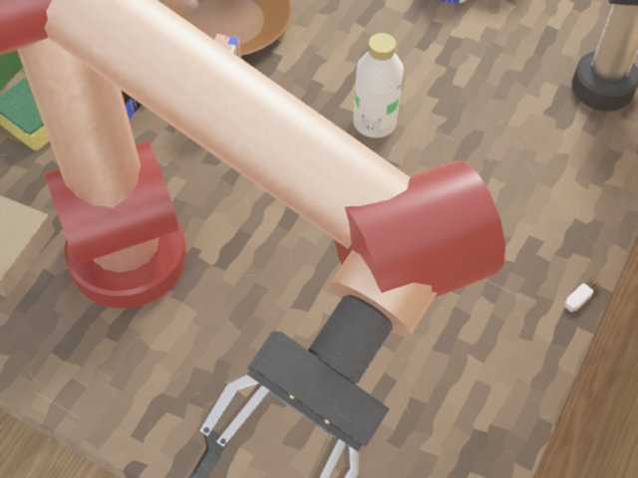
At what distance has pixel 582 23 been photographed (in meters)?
1.282

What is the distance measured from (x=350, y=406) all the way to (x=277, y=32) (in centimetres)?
65.1

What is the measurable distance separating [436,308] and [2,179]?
0.533 meters

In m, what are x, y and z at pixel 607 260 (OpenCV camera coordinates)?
(0.327, 0.024, 1.075)

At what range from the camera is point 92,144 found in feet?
2.835

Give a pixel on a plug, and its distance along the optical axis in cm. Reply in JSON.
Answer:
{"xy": [581, 295], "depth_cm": 103.5}

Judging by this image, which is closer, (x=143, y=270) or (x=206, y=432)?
(x=206, y=432)

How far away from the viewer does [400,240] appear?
2.348 feet

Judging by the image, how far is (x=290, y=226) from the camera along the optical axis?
3.593 feet

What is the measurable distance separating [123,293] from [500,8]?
0.657 m

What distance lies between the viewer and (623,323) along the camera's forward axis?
1919mm

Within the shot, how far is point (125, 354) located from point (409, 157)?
1.353ft

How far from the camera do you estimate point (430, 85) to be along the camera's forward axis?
1.217 metres

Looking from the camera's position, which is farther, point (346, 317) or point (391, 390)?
point (391, 390)

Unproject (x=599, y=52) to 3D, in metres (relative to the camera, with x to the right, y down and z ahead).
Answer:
(0.342, -0.227, 1.153)

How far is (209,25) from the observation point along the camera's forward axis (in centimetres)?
126.6

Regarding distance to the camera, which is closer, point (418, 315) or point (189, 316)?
point (418, 315)

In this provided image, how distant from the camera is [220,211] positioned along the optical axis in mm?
1105
